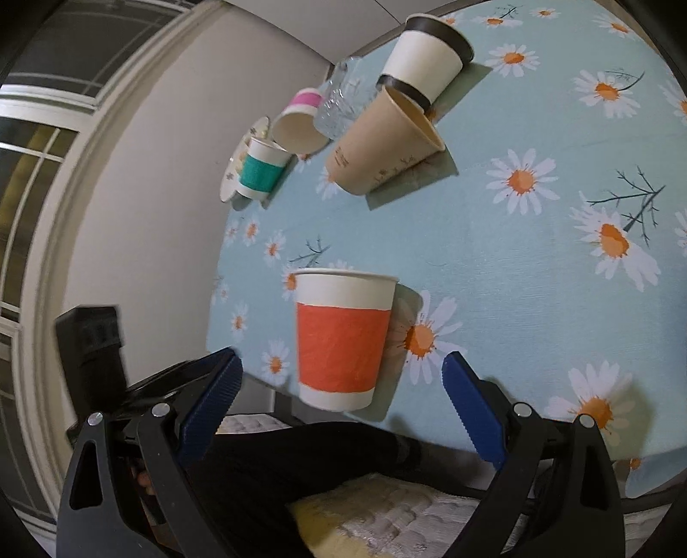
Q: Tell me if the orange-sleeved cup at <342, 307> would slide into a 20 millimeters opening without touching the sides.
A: Nope
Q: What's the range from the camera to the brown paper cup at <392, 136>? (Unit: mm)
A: 164
